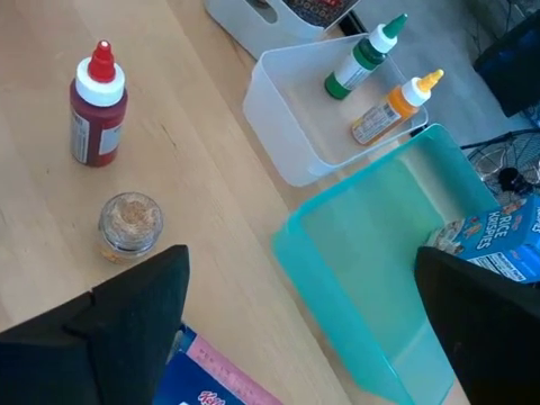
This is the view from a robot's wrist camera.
Q: In a horizontally flipped copy of this photo, which side would the orange-capped bottle near x=395, y=110 be on compared with the small jar near x=129, y=225, left or right?
A: Left
Q: If a conveyor moved the small jar near x=129, y=225 sideways until it reached the gripper, would it carry the small jar near x=129, y=225 right or left in the camera image?
A: Right
Q: If a scanner read the photo column by column starting from the right, which would it reach first: the red bottle near x=97, y=104 or the green-capped bottle near x=363, y=56?
A: The green-capped bottle
Q: A list sorted from nearest to farthest from the camera puts the red bottle near x=97, y=104 before the orange-capped bottle near x=395, y=110. Is that order correct or wrong?
A: Correct
Q: In a depth map coloured red for near and blue for far, would the red bottle near x=97, y=104 be bluer than the orange-capped bottle near x=395, y=110?
A: No
Q: Seen from the wrist camera, if a straight sideways move brings the gripper against the green-capped bottle near x=363, y=56, which side of the green-capped bottle near x=363, y=56, left or right, stays untouched?
A: Right
